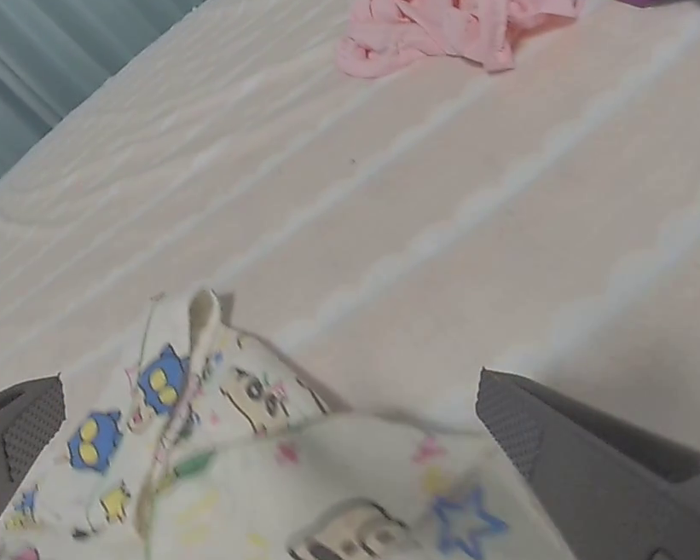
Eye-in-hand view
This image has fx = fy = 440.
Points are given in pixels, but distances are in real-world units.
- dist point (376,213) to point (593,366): 13.7 centimetres
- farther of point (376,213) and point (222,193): point (222,193)
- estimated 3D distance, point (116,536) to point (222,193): 25.0 centimetres
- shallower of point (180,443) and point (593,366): point (593,366)
